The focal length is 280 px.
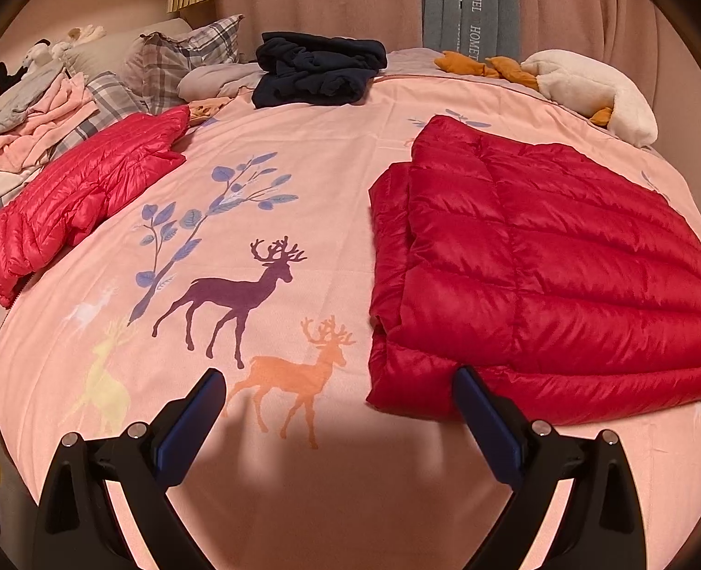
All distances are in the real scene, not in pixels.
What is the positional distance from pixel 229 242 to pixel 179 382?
12.8 centimetres

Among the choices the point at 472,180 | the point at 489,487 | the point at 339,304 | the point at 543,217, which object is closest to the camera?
the point at 489,487

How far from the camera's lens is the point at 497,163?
0.16 m

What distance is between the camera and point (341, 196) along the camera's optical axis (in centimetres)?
26.7

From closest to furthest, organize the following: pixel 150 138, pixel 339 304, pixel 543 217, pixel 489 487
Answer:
pixel 489 487, pixel 543 217, pixel 339 304, pixel 150 138

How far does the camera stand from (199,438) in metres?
0.08

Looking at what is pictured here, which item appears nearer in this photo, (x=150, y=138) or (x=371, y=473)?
(x=371, y=473)

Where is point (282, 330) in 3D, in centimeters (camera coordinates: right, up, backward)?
(-4.0, -2.7, -16.6)

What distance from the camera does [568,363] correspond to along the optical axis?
96 millimetres

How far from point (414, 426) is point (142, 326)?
0.20 meters

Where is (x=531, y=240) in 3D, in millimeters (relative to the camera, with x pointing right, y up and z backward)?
(88, 22, -117)

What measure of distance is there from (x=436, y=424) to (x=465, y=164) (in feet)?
0.49

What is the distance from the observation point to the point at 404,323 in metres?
0.12

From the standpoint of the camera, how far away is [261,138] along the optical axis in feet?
1.33

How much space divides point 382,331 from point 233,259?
131 mm

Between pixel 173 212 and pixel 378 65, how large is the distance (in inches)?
21.77

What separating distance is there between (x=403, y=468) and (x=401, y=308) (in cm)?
7.5

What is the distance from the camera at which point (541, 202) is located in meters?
0.13

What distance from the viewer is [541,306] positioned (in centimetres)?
10.3

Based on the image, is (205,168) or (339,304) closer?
(339,304)

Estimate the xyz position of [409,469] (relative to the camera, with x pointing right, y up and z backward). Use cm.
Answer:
(2.8, -8.5, -11.0)

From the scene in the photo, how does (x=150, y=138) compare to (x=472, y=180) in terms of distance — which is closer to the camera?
(x=472, y=180)

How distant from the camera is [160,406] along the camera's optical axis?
0.426ft
